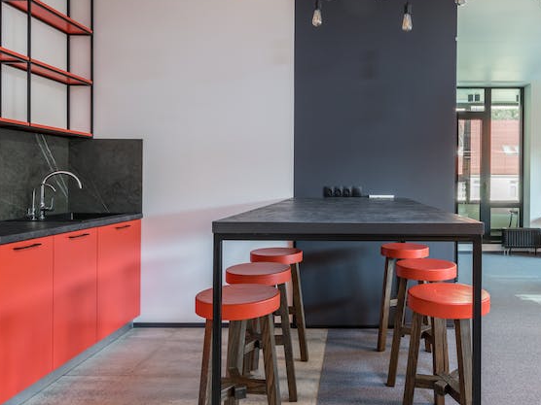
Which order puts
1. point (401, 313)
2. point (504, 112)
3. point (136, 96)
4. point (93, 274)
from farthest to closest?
point (504, 112)
point (136, 96)
point (93, 274)
point (401, 313)

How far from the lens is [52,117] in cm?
363

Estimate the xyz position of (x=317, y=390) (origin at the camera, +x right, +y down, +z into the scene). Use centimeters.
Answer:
(29, 105, 249)

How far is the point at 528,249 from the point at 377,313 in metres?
4.86

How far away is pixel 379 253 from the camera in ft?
11.3

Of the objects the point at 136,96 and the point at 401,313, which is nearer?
the point at 401,313

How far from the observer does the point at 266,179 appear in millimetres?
3623

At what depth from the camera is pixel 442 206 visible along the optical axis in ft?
11.0

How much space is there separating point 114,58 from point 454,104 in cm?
278

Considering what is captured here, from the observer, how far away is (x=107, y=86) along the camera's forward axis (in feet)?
12.5

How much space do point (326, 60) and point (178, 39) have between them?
121 cm

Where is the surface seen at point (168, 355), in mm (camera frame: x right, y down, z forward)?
(-636, 1028, 3206)

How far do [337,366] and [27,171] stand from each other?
2.53 meters

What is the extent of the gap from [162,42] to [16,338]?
2358 millimetres

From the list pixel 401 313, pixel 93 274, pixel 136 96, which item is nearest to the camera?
pixel 401 313

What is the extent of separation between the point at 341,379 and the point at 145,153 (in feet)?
7.66

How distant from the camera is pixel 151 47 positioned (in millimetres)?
3739

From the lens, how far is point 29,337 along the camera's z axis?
8.55ft

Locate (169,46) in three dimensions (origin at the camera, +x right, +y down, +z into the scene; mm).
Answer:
(-770, -1283, 3715)

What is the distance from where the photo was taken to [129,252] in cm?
364

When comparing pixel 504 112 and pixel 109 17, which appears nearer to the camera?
pixel 109 17

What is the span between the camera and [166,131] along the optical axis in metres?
3.75

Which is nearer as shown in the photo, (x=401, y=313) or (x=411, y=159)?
(x=401, y=313)
